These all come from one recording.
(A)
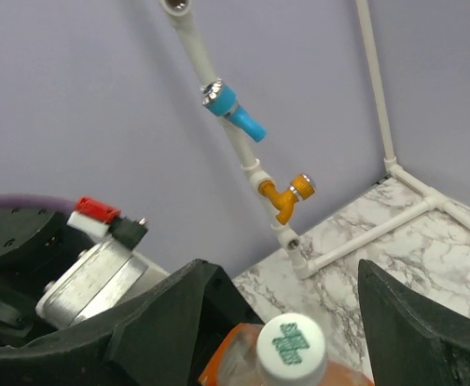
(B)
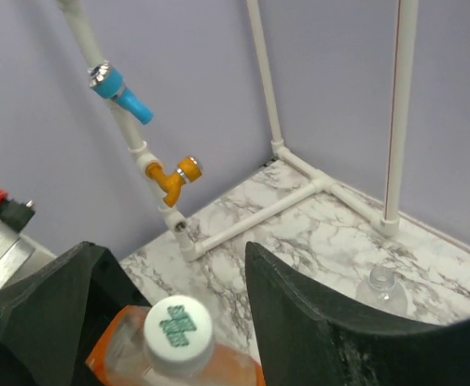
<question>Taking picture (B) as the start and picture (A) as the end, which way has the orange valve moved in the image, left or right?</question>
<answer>right</answer>
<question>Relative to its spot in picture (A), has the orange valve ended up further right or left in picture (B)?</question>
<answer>left</answer>
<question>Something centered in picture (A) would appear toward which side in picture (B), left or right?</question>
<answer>left</answer>
